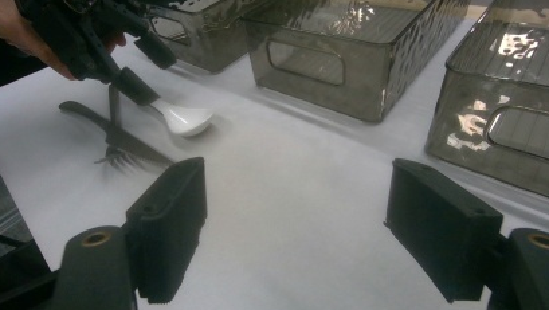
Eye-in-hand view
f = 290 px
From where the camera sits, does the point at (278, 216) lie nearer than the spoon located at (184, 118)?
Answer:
Yep
